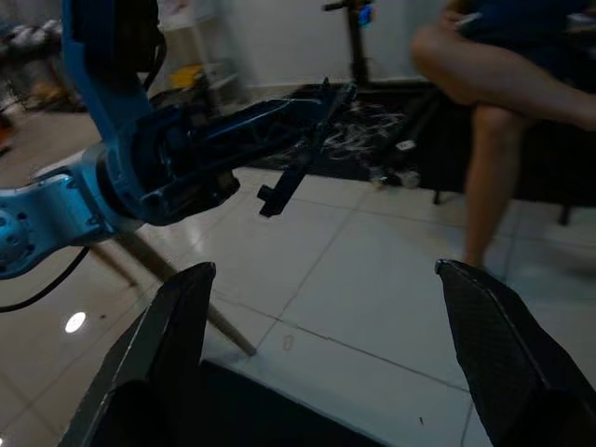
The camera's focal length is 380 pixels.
camera range to the surface at [179, 331] (m) ... 0.079
camera range to the surface at [461, 20] (m) ... 1.109
camera range to the surface at [261, 362] (m) ... 1.018
camera range to the surface at [465, 343] (m) ... 0.088
camera range to the surface at [524, 405] (m) ... 0.067
camera range to the surface at [195, 120] (m) ... 0.200
depth at the surface at [142, 187] (m) ... 0.207
the surface at [524, 405]–the surface at [179, 331] distance (m) ... 0.068
